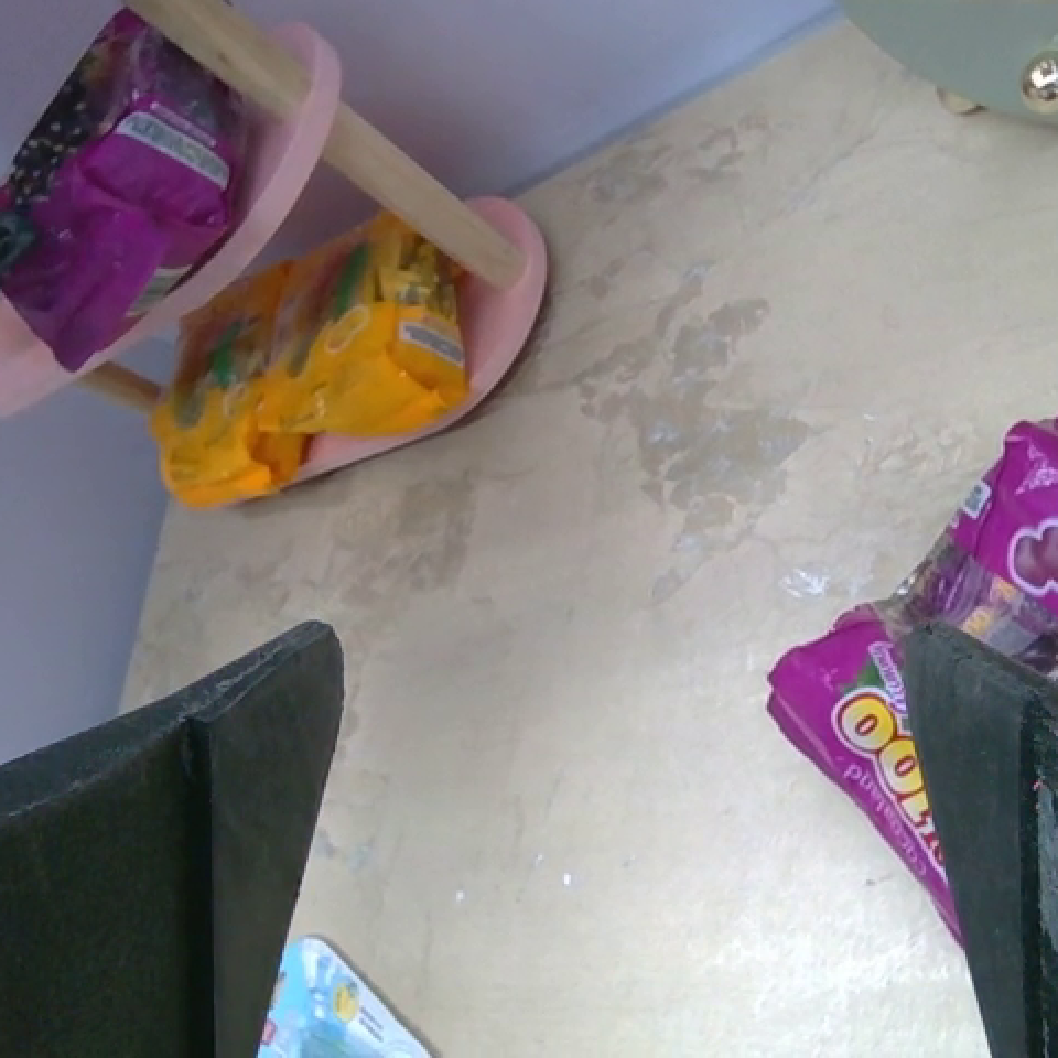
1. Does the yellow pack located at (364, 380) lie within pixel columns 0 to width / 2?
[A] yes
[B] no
A
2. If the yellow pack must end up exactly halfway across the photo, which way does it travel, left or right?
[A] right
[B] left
A
